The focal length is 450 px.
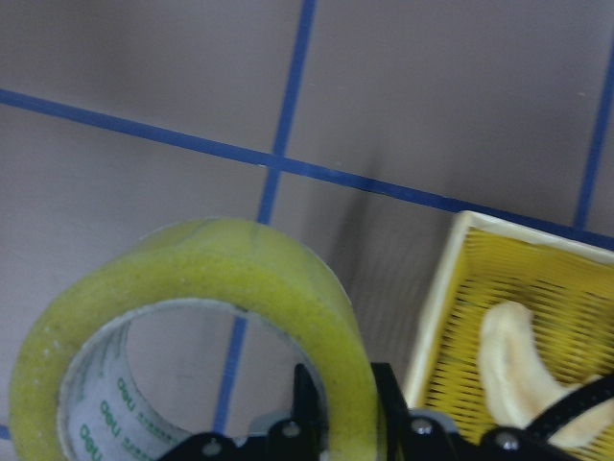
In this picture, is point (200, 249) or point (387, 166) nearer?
point (200, 249)

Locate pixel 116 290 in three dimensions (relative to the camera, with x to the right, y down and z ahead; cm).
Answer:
(-5.1, 1.6, 11.9)

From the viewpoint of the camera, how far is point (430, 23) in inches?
12.78

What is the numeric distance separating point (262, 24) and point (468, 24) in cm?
15.0

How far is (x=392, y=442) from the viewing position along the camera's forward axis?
4.71 inches

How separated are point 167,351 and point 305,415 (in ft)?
0.757

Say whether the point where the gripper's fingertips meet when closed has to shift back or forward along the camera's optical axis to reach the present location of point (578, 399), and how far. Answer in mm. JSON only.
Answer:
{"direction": "forward", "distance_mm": 19}

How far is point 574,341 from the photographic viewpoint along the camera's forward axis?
0.327m

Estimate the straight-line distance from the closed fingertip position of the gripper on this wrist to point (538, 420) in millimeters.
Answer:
95

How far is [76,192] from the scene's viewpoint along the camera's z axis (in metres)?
0.318

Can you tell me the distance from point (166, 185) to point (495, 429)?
0.885ft

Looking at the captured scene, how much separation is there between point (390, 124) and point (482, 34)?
95 millimetres

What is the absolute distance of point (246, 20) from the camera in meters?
0.316

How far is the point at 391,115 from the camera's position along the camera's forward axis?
12.83 inches

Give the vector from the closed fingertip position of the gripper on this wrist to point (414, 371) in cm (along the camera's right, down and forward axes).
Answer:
(6.2, 4.0, 15.0)

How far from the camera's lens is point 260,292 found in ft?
0.394

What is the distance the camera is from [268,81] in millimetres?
320

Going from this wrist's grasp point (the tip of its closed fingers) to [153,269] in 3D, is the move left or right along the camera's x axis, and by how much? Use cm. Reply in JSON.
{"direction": "left", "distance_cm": 5.3}

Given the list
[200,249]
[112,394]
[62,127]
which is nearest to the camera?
[200,249]

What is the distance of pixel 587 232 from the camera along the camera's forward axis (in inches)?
13.24

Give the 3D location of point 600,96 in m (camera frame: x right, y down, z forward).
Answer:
(0.218, -0.101, 0.333)

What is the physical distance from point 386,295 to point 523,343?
0.098 metres

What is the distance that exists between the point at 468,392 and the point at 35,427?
0.940 feet

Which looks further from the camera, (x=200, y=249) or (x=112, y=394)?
(x=112, y=394)

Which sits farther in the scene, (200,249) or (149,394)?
(149,394)

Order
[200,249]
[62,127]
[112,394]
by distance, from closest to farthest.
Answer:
[200,249] → [112,394] → [62,127]

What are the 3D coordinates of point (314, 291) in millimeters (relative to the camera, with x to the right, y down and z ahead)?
(1, 17, 124)
